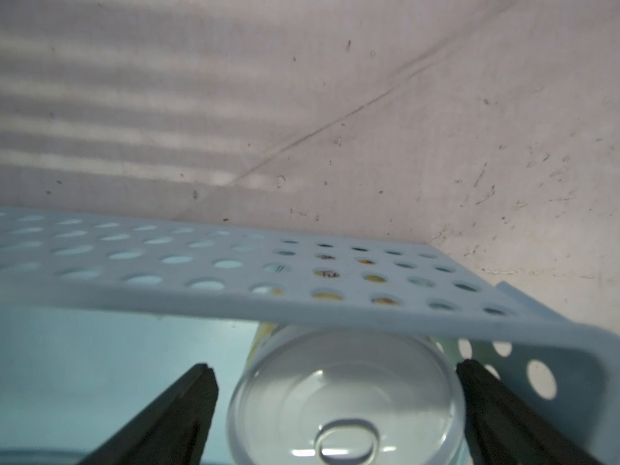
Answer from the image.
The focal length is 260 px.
- What is the separation between the fingertips and the light blue basket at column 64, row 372, in cm? A rough figure will do. Answer in JSON.
- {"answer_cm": 16}
